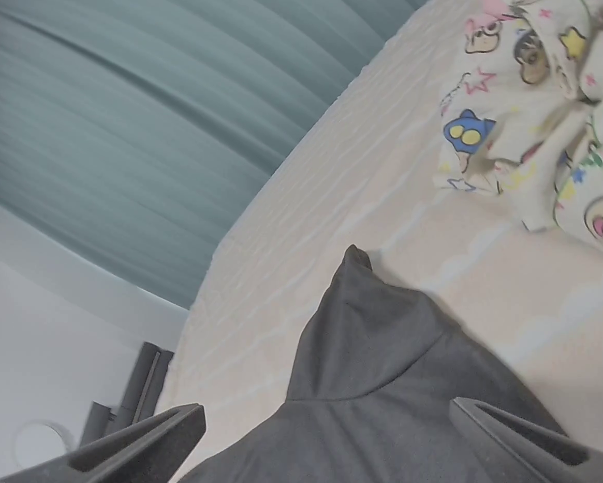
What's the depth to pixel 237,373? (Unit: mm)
Relative to the camera, pixel 237,373 sits at a depth of 399 mm.
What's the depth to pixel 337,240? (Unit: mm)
Relative to the camera, pixel 337,240 sits at a depth of 355 mm.
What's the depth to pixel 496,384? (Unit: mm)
Relative to the camera, pixel 496,384 sits at a depth of 107 mm.
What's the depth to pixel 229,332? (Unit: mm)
Relative to the camera, pixel 229,332 sits at a depth of 546 mm.
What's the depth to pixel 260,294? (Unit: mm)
Relative to the camera, pixel 260,294 sits at a depth of 505 mm.
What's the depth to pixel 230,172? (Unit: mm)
Relative to the camera, pixel 230,172 sits at a depth of 1572 mm.
